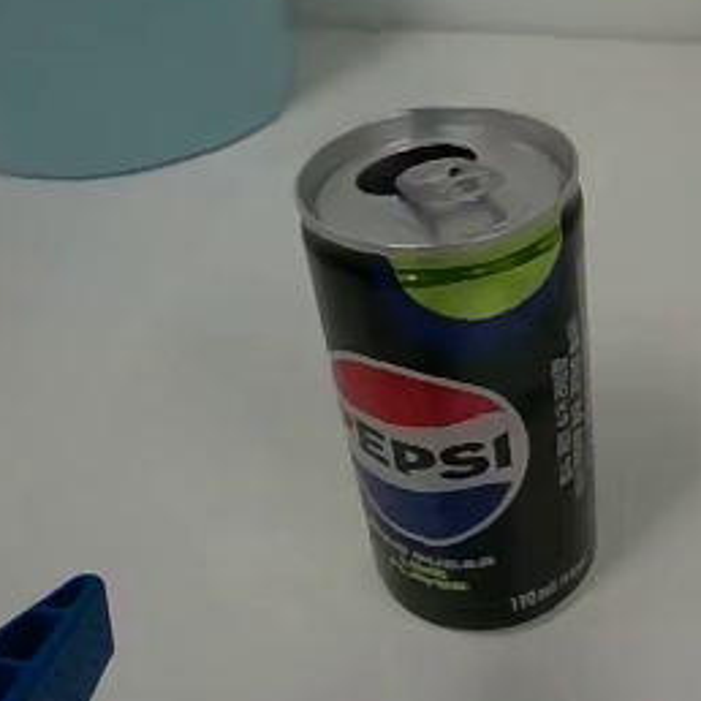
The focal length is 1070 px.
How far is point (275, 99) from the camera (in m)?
0.460
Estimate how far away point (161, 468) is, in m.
0.286
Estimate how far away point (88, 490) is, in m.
0.281
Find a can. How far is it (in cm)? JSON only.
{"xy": [449, 368], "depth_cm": 19.2}
